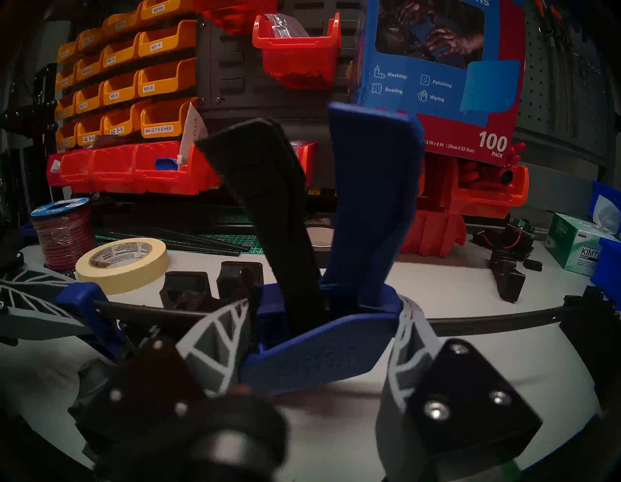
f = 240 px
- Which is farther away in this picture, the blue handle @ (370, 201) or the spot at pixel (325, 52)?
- The spot at pixel (325, 52).
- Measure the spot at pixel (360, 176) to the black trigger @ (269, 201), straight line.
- 3.5cm.
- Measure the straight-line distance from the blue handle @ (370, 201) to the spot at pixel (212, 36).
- 52.3cm.
